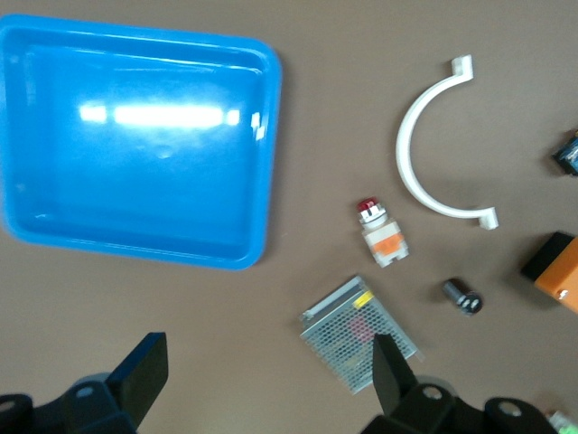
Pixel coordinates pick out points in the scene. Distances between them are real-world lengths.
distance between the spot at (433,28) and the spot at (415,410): 415 millimetres
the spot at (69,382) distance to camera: 516 millimetres
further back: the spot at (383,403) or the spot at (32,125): the spot at (32,125)
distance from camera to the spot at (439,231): 437 millimetres
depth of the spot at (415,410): 96 millimetres
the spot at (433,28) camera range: 388 millimetres
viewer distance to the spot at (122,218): 454 millimetres
